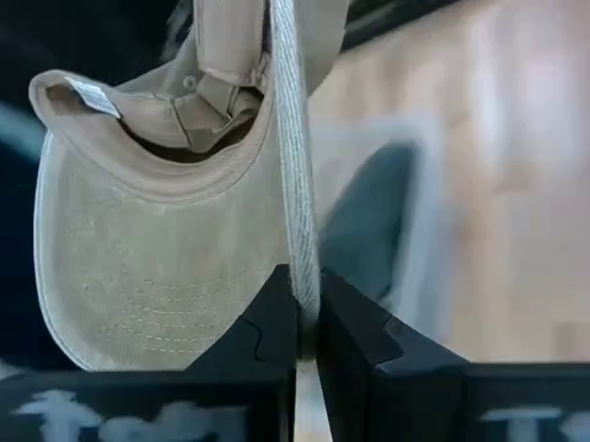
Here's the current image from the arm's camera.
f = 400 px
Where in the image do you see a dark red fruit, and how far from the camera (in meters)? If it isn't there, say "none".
none
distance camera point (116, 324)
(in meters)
0.17
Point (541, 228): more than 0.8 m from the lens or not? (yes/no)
No.
